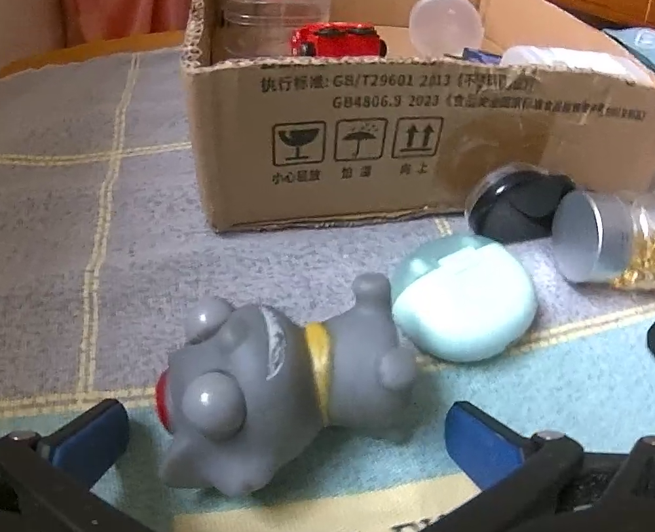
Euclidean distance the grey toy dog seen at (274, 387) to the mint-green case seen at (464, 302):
82 mm.
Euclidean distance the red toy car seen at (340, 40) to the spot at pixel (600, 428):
239 mm.
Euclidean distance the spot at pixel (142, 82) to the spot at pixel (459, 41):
225 mm.
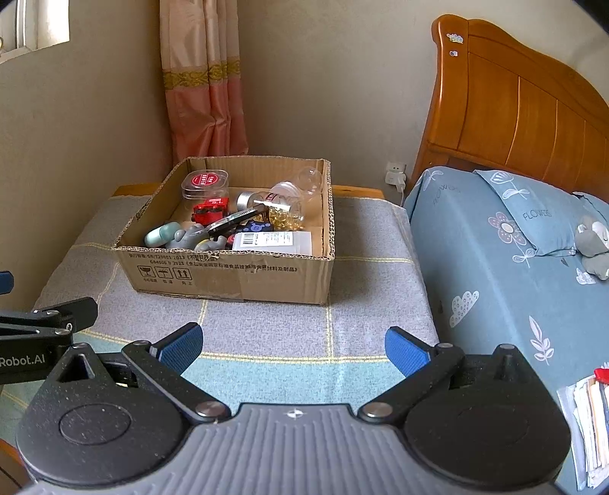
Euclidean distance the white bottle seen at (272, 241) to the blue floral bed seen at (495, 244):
647 mm.
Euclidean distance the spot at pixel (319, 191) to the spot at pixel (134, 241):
315 mm.
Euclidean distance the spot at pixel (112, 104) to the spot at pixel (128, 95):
72 mm.
